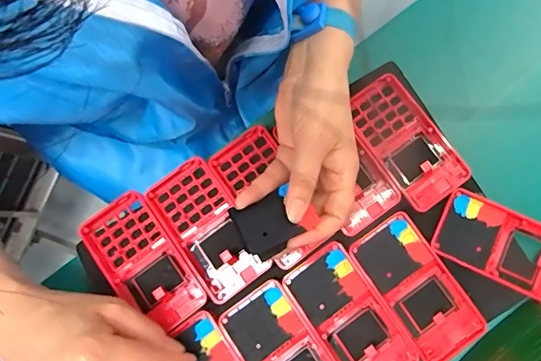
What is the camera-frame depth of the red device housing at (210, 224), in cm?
37.6
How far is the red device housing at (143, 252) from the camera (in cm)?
37.0
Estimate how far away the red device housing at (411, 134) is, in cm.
38.9
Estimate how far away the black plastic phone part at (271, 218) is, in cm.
31.0
